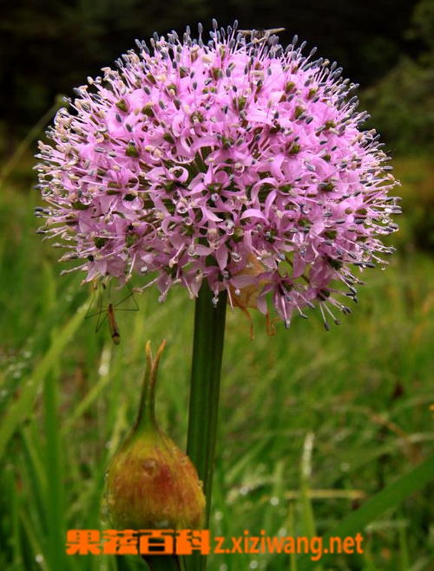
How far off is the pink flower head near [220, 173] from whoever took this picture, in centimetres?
It's 18.4 cm away.
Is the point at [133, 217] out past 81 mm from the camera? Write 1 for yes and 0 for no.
1
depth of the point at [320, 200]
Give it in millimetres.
Close to 188 mm.
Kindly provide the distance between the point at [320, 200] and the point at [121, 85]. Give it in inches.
I'd say 1.7 in.
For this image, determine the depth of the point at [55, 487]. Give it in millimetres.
Roughly 233 mm.
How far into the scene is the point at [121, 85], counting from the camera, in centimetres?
The point at [121, 85] sits about 19.8 cm away.
